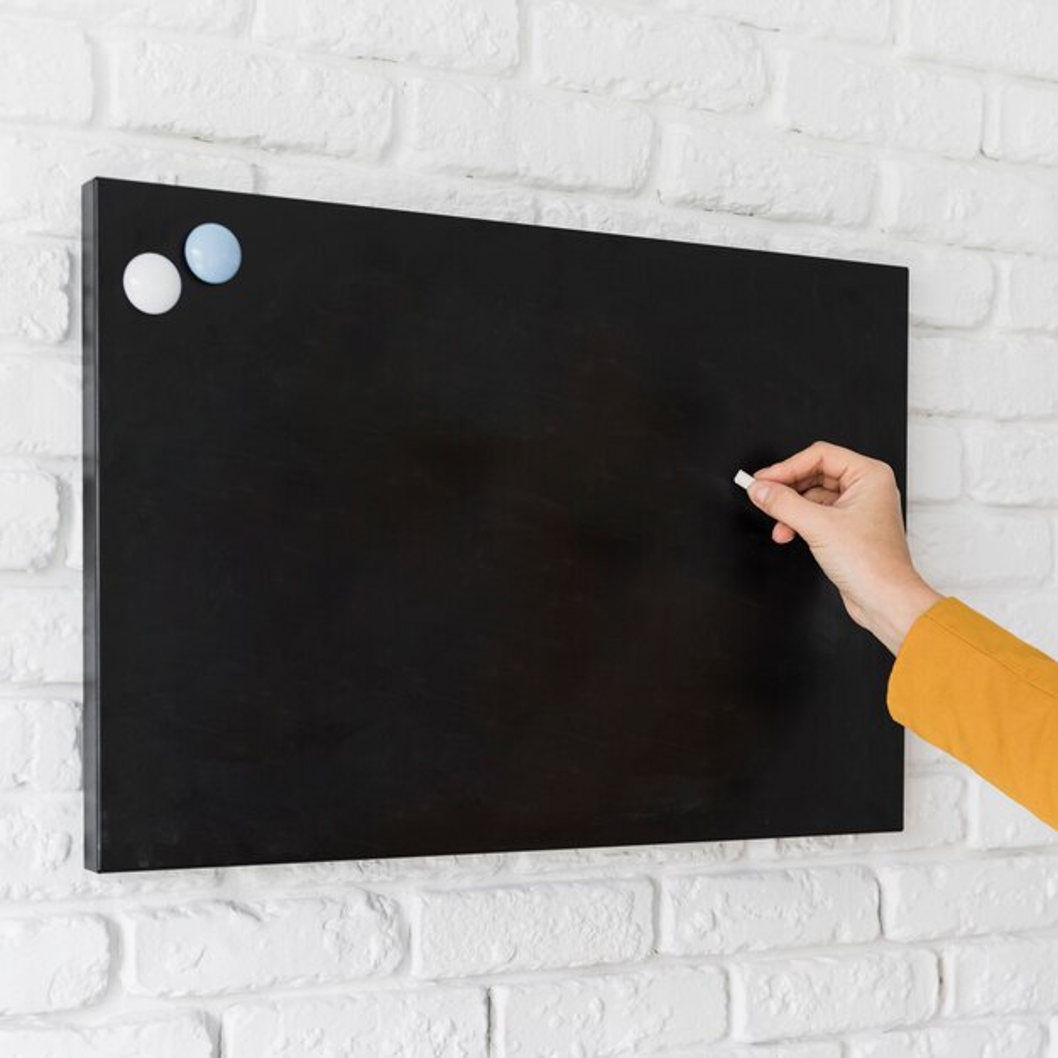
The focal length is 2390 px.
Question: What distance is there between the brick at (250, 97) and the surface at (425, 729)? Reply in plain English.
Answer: The actual distance between the brick at (250, 97) and the surface at (425, 729) is close to 414 mm.

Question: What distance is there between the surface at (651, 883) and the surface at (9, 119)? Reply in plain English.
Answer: The actual distance between the surface at (651, 883) and the surface at (9, 119) is close to 655 mm.

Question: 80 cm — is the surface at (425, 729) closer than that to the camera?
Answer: nope

